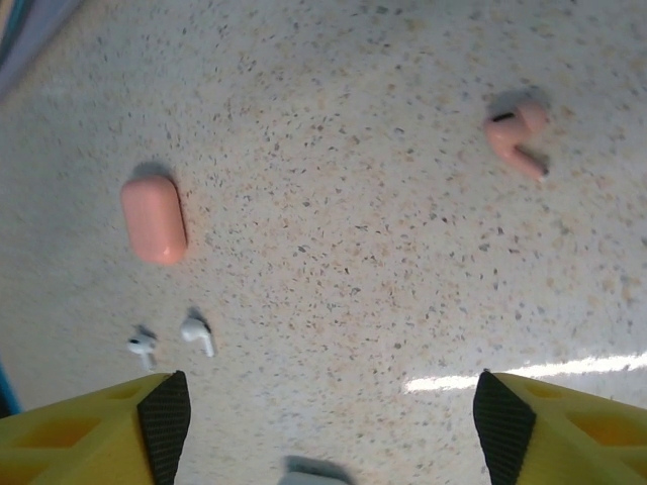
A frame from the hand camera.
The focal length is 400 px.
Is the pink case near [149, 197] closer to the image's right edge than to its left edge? No.
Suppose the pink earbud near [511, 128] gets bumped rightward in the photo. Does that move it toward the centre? No.
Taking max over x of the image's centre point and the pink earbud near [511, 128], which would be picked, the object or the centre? The object.
